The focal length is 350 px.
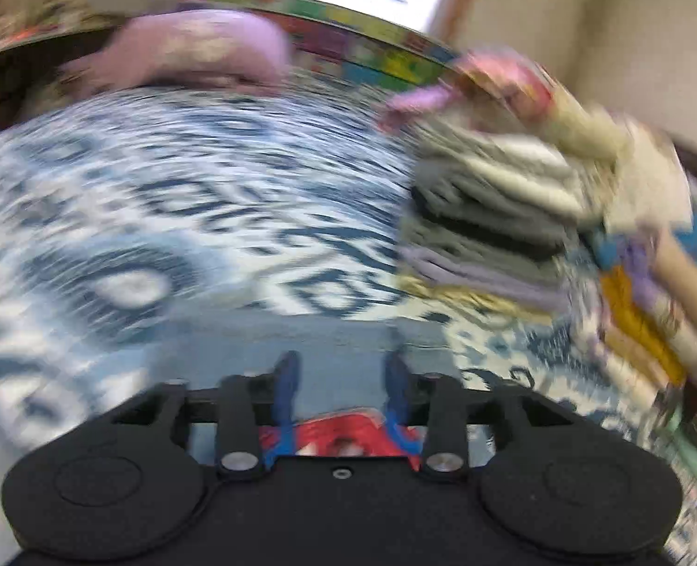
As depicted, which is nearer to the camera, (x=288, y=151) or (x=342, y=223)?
(x=342, y=223)

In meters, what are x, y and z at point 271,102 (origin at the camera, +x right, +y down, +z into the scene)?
(-0.227, -0.534, 0.909)

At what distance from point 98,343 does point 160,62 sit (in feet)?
3.142

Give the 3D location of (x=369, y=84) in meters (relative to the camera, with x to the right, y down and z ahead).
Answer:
(0.099, -0.909, 1.409)

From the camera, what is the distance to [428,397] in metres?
0.088

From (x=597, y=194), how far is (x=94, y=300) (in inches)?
40.52

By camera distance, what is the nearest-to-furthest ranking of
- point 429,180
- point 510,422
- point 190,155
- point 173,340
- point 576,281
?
point 510,422 → point 173,340 → point 429,180 → point 190,155 → point 576,281

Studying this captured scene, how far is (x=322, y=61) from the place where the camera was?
132.6 centimetres

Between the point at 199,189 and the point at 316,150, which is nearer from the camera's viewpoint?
the point at 199,189

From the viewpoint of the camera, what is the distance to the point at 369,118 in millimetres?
1111

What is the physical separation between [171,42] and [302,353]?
1.032 m

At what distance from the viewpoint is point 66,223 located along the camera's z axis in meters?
0.307

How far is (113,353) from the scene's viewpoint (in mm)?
224

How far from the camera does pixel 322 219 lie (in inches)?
18.61

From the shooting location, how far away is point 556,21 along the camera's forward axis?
1157mm

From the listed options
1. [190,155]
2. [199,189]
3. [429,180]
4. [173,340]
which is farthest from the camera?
[190,155]

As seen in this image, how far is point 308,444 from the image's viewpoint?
0.730ft

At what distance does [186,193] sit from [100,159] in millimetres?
203

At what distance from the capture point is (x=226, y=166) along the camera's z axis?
0.522m

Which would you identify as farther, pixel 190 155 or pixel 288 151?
pixel 288 151

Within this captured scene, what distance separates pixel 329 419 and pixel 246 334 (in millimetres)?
99

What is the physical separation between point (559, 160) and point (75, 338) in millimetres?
555

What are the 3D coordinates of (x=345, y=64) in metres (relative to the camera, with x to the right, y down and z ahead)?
(-0.011, -0.985, 1.339)
